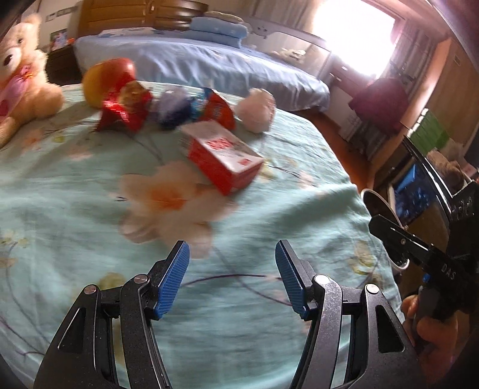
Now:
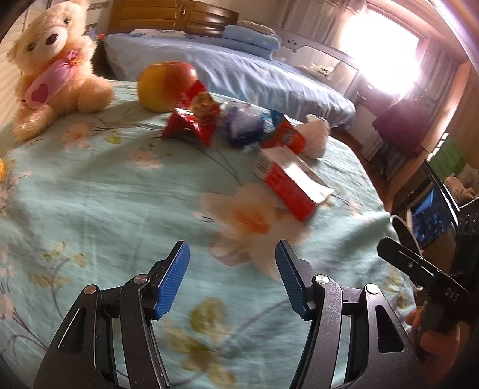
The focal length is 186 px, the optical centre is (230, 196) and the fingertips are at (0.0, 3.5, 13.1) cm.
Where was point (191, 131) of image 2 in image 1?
[121, 121]
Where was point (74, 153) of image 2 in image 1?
[28, 155]
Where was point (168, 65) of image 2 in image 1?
[106, 62]
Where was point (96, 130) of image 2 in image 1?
[47, 133]
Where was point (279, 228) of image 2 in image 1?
[196, 204]
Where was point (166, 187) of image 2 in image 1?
[92, 174]
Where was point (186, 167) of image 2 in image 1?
[113, 153]
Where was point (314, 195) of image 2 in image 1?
[233, 165]
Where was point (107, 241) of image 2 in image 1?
[42, 225]
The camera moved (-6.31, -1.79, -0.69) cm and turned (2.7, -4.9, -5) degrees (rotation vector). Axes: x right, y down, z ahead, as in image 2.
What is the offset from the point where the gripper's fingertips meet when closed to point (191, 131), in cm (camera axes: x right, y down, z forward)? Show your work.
In image 1: (121, 121)
Lens distortion: too large to triangulate
Depth by eye ~ 23.2 cm
Right of the camera ~ -5.2 cm
Down from the camera ~ -8.6 cm
From the fingertips = (right, down, depth) - fingertips = (-5.2, -8.6, 23.2) - (0.0, 3.5, 13.1) = (-5.2, -12.1, 10.1) cm
Would the fingertips close on that exact spot? no
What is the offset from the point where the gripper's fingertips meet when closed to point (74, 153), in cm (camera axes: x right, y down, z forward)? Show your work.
In image 1: (28, 155)
Lens distortion: too large to triangulate
Depth by eye ~ 15.3 cm
Right of the camera ~ -18.0 cm
Down from the camera ~ -5.1 cm
From the fingertips = (right, down, depth) - fingertips = (-18.0, -5.1, 15.3) - (0.0, 3.5, 13.1) = (-18.0, -8.6, 2.2) cm
Would the fingertips close on that exact spot? no
